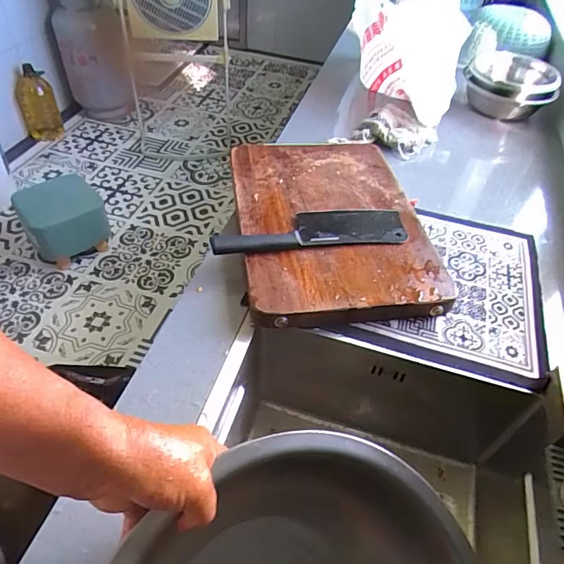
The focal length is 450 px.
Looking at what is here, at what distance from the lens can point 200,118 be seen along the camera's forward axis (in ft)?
8.58

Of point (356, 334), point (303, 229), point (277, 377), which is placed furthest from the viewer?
point (277, 377)

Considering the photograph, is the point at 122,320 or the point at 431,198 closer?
the point at 431,198

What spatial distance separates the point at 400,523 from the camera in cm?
42.2

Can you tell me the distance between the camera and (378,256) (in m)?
0.64

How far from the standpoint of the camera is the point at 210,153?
7.603ft

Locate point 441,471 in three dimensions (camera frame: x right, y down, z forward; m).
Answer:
(0.235, 0.279, 0.666)

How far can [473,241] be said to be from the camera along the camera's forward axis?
2.345ft

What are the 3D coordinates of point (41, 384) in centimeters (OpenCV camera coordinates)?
(-15.1, 6.5, 28.4)

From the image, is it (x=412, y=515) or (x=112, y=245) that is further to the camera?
(x=112, y=245)

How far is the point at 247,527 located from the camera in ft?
1.42

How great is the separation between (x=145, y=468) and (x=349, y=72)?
1.10 m

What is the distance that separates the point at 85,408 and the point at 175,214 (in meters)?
1.77

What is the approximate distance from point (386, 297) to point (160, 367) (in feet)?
0.97

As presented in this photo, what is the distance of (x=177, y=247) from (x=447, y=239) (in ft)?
4.35

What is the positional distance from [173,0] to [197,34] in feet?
0.72

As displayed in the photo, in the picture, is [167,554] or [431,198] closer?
[167,554]

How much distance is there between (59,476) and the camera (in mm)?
283

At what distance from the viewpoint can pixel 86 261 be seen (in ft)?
5.74

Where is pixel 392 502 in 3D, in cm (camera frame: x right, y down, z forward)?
(10.1, 20.2, 41.3)

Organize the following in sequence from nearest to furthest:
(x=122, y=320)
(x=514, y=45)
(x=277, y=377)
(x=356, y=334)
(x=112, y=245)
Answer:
(x=356, y=334), (x=277, y=377), (x=514, y=45), (x=122, y=320), (x=112, y=245)

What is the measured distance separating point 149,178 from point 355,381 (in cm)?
173.0

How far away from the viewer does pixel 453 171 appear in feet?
3.65
